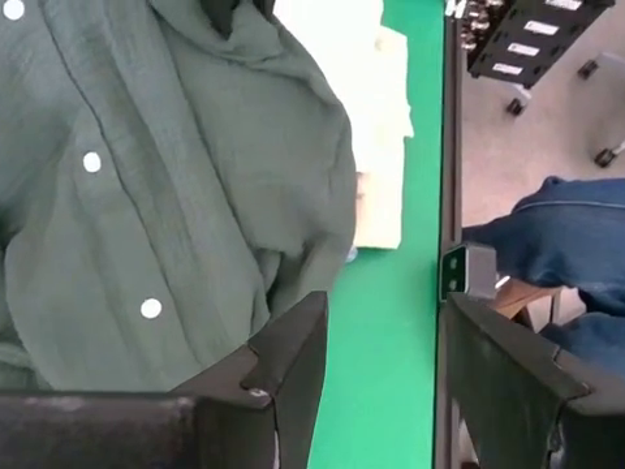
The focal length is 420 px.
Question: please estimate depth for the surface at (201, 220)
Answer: From where the picture was taken, the surface at (201, 220) is about 27.2 cm away.

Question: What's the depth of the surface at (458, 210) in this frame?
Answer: From the look of it, the surface at (458, 210) is 38.8 cm from the camera.

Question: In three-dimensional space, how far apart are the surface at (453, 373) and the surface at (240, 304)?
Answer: The surface at (453, 373) and the surface at (240, 304) sit about 20.5 cm from each other.

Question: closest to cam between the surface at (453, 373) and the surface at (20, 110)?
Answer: Checking the surface at (453, 373) against the surface at (20, 110), the one with less depth is the surface at (453, 373).

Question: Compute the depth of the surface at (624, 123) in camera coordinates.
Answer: The surface at (624, 123) is at a depth of 147.4 cm.

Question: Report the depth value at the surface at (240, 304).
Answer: From the lens, the surface at (240, 304) is about 28.3 cm away.

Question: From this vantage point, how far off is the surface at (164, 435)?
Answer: Seen from the camera, the surface at (164, 435) lies at a depth of 3.7 cm.

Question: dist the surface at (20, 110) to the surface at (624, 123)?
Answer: A string stretched from the surface at (20, 110) to the surface at (624, 123) would measure 181.9 cm.

